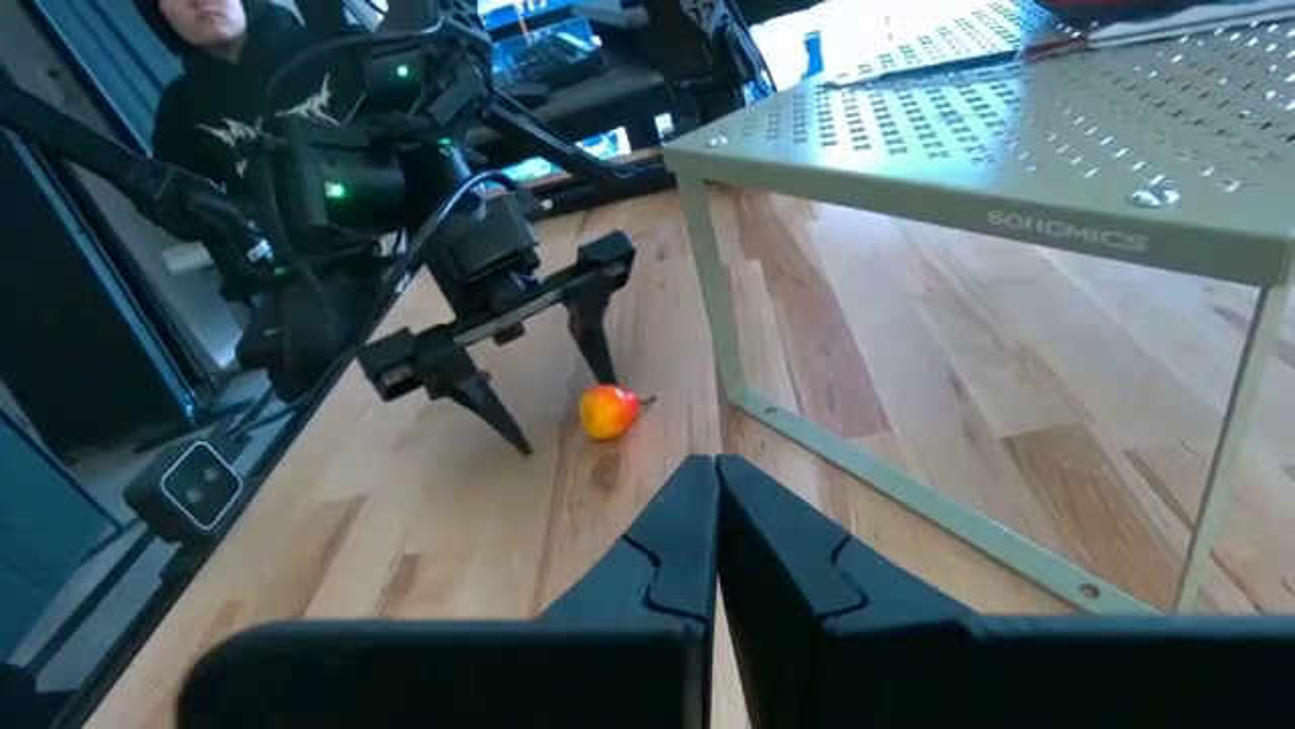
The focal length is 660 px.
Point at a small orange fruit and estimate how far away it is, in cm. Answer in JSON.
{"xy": [610, 403], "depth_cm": 38.0}
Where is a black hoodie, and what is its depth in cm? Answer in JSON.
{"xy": [213, 104], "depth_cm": 140.3}
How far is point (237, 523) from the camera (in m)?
0.413
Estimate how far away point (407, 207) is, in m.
0.395
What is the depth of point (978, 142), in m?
0.217
